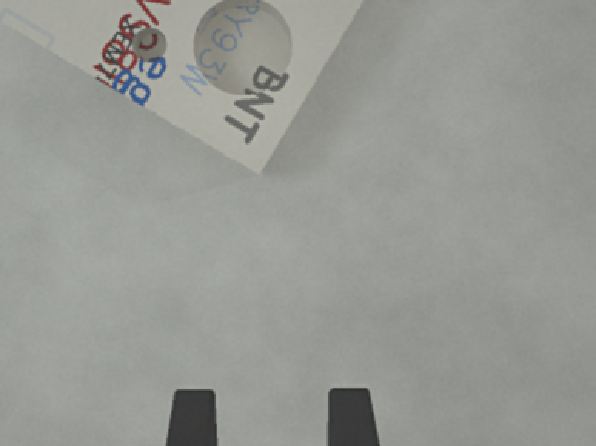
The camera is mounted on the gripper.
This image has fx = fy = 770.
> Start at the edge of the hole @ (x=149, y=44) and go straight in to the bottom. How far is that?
about 0.6 in
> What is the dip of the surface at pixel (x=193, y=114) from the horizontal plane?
about 0°
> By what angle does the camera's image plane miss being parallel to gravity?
about 85°
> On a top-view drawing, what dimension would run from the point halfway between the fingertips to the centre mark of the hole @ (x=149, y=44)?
about 3.6 in
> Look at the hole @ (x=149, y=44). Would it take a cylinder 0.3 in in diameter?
yes
